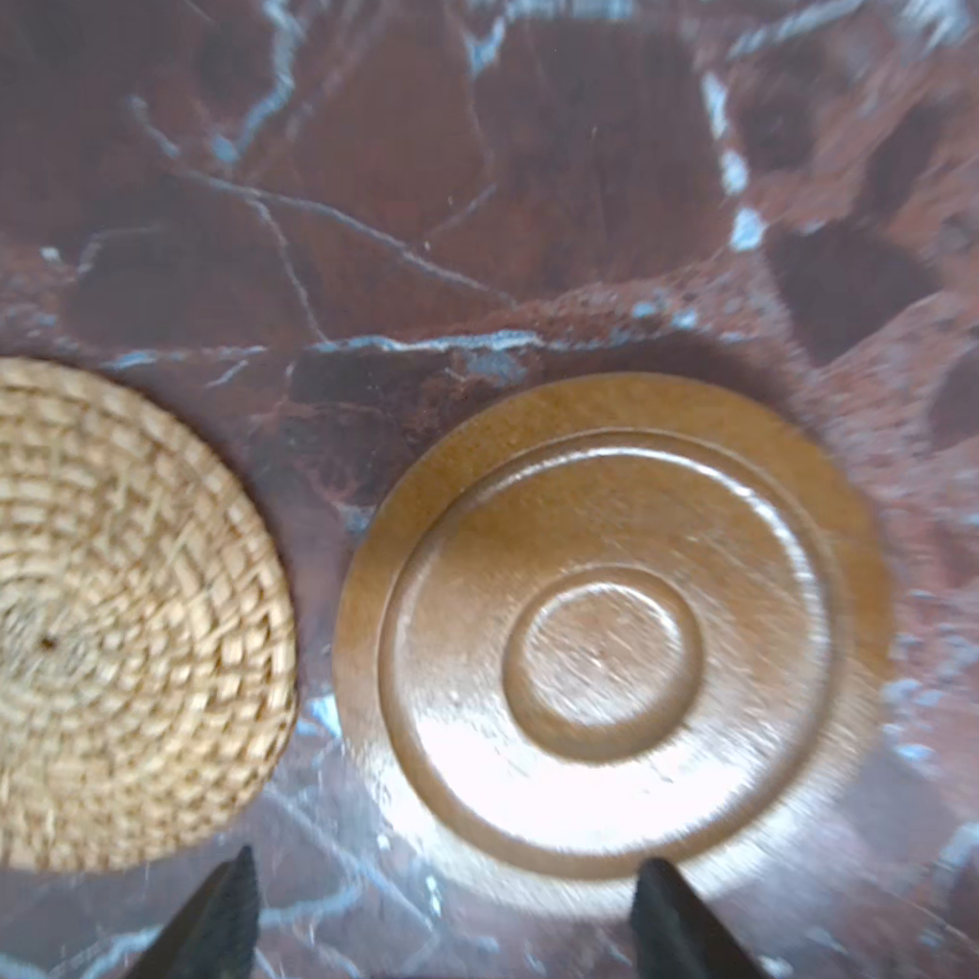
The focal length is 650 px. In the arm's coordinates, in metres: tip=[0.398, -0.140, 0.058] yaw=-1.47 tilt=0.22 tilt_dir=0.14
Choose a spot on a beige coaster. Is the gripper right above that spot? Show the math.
Beige coaster: pixel (35, 608)
Where the gripper would land: (440, 740)
Error right in the image ≈ -0.083 m
Error up in the image ≈ 0.026 m
Image right, in the arm's axes = (cos(yaw), sin(yaw)) = (cos(-1.47), sin(-1.47)) = (0.101, -0.995)
Image up, in the arm's axes = (-sin(yaw), cos(yaw)) = (0.995, 0.101)
Move = error right × image right + error up × image up = -0.083 × (0.101, -0.995) + 0.026 × (0.995, 0.101) = (0.017, 0.085) m
New position = tip + move = (0.398, -0.140) + (0.017, 0.085) = (0.415, -0.055) m
Distance to move = √(0.017² + 0.085²) = 0.087 m
Lined up (within 0.02 m)? 0.087 ≥ 0.02, so no
